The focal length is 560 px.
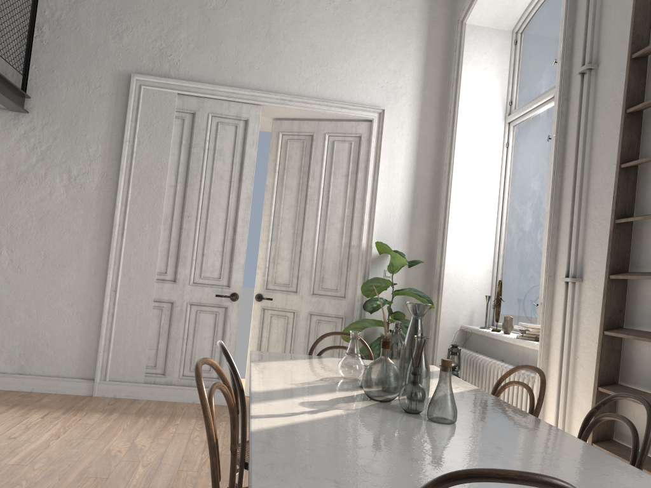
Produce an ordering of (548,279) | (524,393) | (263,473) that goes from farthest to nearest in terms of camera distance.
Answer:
1. (524,393)
2. (548,279)
3. (263,473)

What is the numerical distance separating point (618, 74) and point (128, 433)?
381 cm

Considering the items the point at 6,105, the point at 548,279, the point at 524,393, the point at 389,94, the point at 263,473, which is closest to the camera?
the point at 263,473

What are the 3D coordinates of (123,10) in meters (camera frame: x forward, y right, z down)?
(5.20, -1.87, -2.20)

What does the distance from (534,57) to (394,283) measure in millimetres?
2321

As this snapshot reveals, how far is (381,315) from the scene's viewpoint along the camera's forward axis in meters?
5.40

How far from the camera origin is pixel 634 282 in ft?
8.43

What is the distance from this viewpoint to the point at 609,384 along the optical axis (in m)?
2.58

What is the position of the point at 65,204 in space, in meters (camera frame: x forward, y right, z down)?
(5.06, -2.33, -0.39)

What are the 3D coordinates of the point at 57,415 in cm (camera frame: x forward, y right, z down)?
(430, -204, 127)

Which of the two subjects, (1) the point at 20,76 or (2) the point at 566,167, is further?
(1) the point at 20,76

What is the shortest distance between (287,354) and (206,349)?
2179mm

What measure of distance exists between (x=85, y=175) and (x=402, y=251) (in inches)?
119

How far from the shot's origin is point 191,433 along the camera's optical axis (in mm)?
4184

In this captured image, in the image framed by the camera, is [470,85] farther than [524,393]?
Yes

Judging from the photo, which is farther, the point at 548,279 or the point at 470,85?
the point at 470,85

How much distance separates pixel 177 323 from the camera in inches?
203

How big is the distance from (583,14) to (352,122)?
2600mm

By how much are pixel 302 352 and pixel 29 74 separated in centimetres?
358

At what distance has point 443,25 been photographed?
18.4 feet

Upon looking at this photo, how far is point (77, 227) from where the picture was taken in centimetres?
507

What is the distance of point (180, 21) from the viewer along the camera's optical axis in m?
5.27

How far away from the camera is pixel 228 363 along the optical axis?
2284 millimetres
